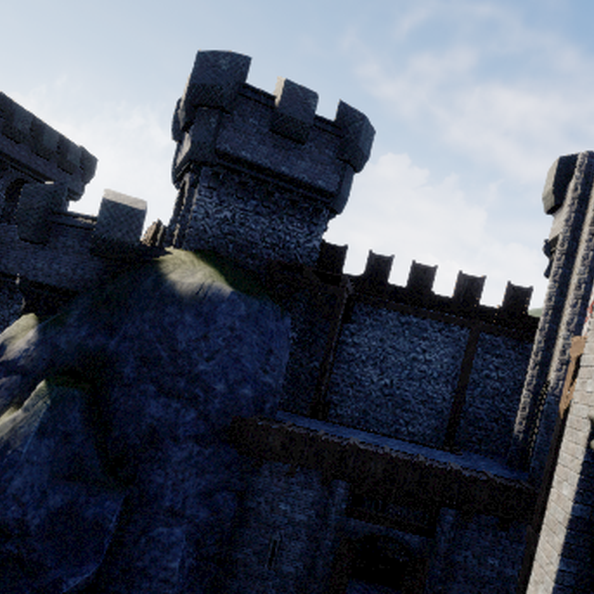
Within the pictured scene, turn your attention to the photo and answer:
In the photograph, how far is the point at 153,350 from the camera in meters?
16.7

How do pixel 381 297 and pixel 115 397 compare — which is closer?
pixel 115 397

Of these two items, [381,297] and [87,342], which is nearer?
[87,342]

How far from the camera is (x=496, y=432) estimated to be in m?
21.2

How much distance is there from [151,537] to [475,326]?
46.6 feet

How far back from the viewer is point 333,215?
73.8 ft

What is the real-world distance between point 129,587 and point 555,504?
10970 mm

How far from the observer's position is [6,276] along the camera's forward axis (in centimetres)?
3160

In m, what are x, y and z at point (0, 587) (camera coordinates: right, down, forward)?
(-6.68, 6.67, 12.79)

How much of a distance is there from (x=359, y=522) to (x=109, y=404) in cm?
772

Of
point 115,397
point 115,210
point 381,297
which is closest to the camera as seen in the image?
point 115,397

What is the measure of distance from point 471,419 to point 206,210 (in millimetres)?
12957

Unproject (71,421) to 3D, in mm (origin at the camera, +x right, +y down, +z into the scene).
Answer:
(-5794, 3328, 14897)

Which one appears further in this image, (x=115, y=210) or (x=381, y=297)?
(x=381, y=297)

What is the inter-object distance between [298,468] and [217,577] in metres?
3.90

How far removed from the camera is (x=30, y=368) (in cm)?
1668

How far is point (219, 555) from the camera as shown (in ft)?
50.0

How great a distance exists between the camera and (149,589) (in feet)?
45.4

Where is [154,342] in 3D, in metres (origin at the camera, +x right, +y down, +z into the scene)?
(-4.12, 1.42, 16.89)

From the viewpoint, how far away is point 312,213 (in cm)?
2182

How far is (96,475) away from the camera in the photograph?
47.5ft

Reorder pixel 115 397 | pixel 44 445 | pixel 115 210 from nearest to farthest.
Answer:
1. pixel 44 445
2. pixel 115 397
3. pixel 115 210

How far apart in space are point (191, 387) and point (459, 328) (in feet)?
37.1
